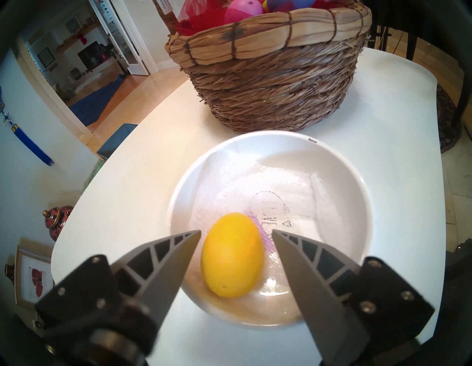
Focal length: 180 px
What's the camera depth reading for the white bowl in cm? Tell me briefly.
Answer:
Looks like 11.4 centimetres.
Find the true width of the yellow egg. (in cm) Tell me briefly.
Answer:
4.0 centimetres wide.
